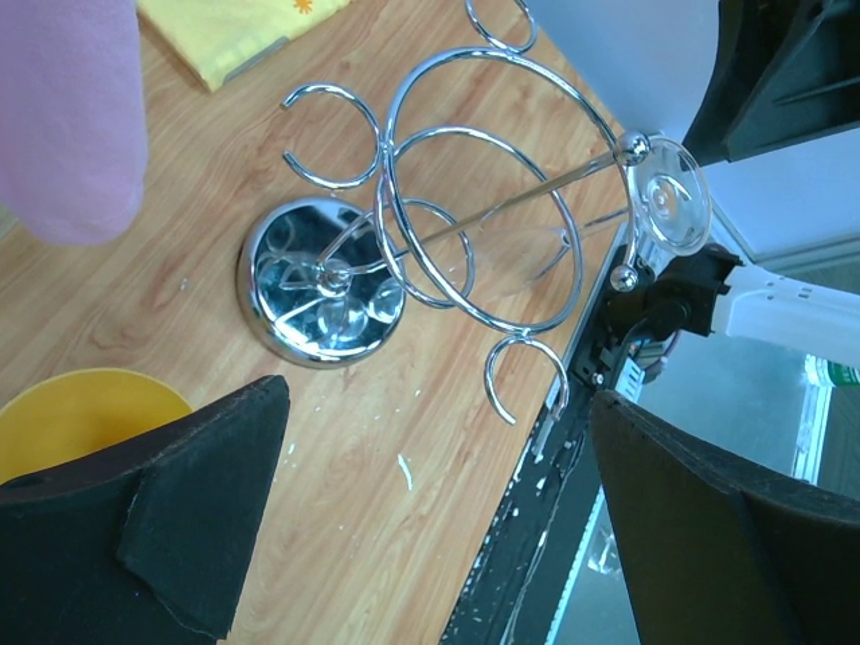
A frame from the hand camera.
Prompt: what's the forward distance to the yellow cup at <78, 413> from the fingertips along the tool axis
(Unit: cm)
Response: 4.1 centimeters

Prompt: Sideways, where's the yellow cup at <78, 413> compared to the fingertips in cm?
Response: Left by 17.1 centimeters

